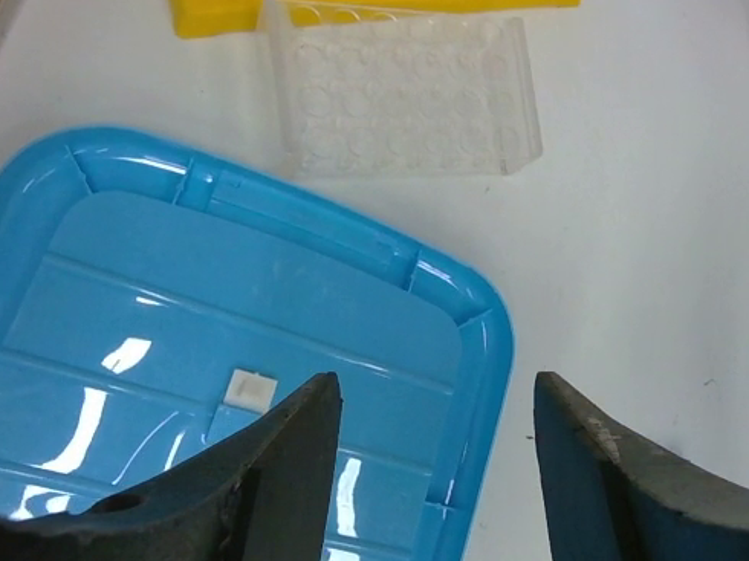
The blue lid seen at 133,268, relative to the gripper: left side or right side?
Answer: Left.
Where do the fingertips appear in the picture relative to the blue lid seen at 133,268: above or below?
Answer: Below.
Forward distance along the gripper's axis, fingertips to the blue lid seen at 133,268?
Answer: About 9.6cm.
